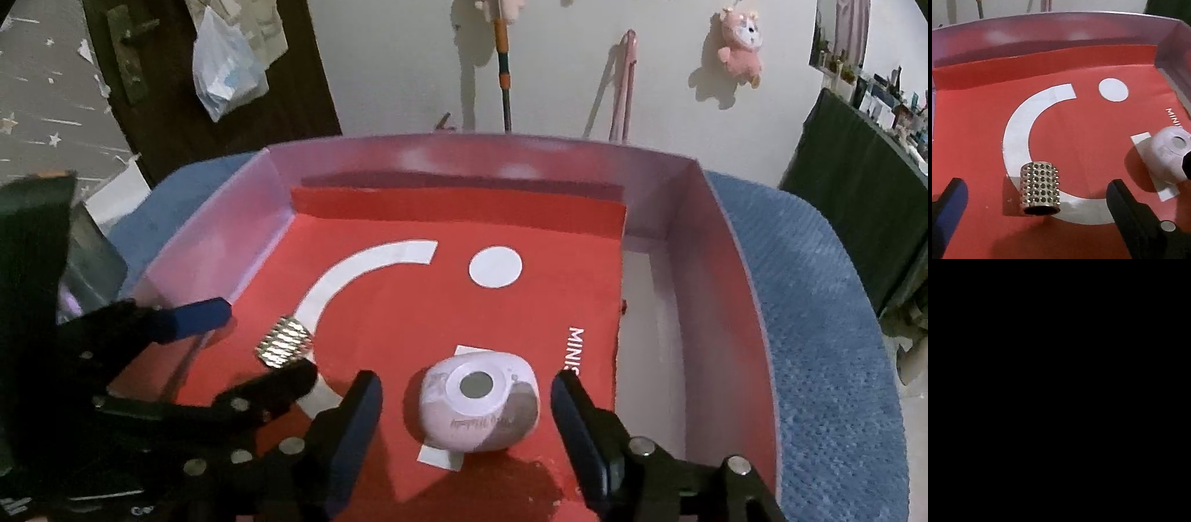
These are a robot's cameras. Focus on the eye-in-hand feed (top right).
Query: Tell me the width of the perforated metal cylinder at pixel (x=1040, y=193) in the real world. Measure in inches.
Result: The perforated metal cylinder at pixel (x=1040, y=193): about 1 inch.
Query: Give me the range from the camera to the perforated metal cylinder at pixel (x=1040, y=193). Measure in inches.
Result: It's roughly 5 inches from the lens.
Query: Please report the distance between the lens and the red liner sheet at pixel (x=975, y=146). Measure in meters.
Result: Somewhere near 0.17 meters.
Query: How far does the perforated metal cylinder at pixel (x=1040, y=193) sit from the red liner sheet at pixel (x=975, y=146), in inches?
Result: Roughly 3 inches in a straight line.
